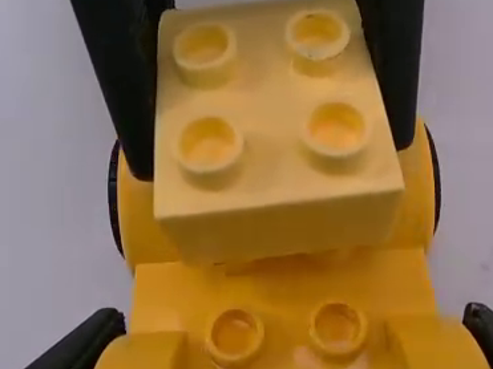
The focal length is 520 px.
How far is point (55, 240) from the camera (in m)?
0.117
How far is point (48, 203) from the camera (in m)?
0.123
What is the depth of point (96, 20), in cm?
7.0
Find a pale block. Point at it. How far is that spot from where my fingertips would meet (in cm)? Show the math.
Where the fingertips would meet: at (291, 336), depth ~ 9.5 cm
Pale block: at (274, 120), depth ~ 7.4 cm
Forward = object depth - fingertip depth = 7.4 - 9.5 = -2.1 cm
Right of the fingertips ~ -0.3 cm
Down from the fingertips ~ -3.8 cm
Total distance = sqrt(forward**2 + right**2 + down**2) = sqrt((-2.1)**2 + (-0.3)**2 + (-3.8)**2) = 4.4 cm
